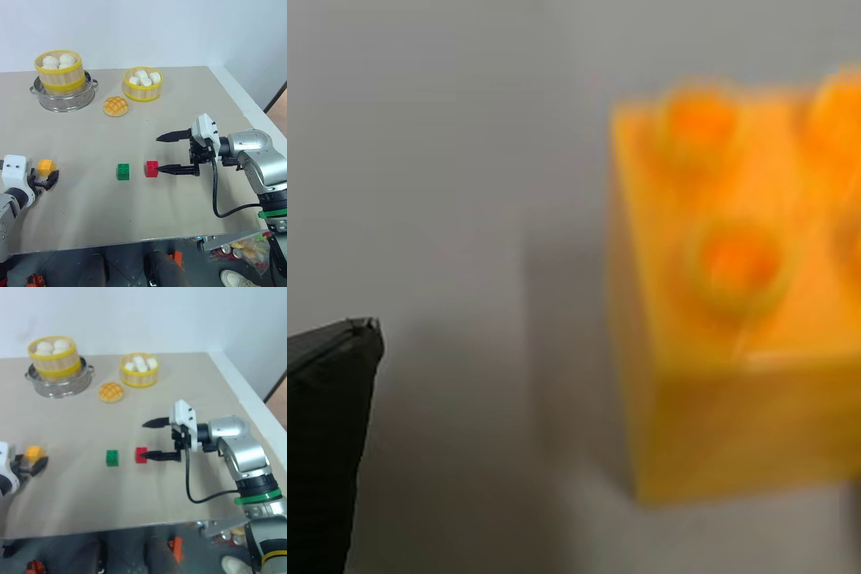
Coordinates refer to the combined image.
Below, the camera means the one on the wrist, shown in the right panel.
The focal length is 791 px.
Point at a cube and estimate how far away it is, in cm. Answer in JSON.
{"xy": [794, 287], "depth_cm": 7.1}
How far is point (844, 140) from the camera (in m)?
0.08
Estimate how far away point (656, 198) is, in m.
0.08
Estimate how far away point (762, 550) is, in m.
0.09
